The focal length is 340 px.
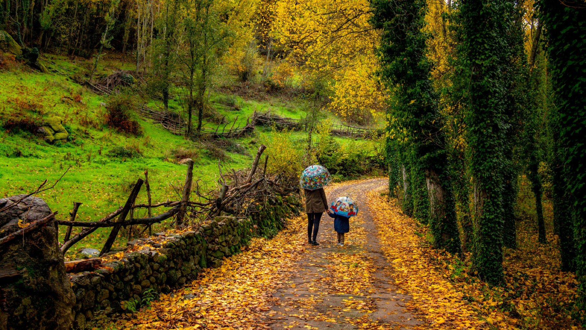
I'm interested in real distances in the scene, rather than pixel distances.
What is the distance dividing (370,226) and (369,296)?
836cm

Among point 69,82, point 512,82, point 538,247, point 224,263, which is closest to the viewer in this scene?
point 224,263

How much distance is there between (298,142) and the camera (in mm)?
25266

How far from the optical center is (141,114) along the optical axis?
31.1 metres

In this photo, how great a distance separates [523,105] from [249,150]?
24381 mm

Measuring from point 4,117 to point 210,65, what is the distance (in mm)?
15875

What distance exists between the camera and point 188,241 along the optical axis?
23.3 feet

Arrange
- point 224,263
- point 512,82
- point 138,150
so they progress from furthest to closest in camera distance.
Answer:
1. point 138,150
2. point 512,82
3. point 224,263

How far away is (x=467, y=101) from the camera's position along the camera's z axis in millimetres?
8922

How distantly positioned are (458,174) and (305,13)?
336 inches

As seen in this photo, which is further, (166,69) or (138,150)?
(166,69)

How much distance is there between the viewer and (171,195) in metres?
15.3

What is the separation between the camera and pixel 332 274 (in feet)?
24.7

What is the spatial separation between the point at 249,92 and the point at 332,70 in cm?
3325

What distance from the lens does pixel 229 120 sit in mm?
38844

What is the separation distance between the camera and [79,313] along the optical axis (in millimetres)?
4332

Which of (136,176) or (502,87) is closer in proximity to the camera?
(502,87)

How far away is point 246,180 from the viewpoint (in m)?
10.9

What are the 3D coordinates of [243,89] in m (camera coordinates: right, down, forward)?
(-7.04, -10.60, 48.25)

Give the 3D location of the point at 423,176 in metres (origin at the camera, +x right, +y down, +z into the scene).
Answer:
(4.77, 0.42, 12.56)

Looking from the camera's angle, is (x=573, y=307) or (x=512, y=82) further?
(x=512, y=82)

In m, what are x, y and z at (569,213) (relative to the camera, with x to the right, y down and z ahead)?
(10.43, 1.84, 12.91)

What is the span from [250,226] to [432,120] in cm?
635
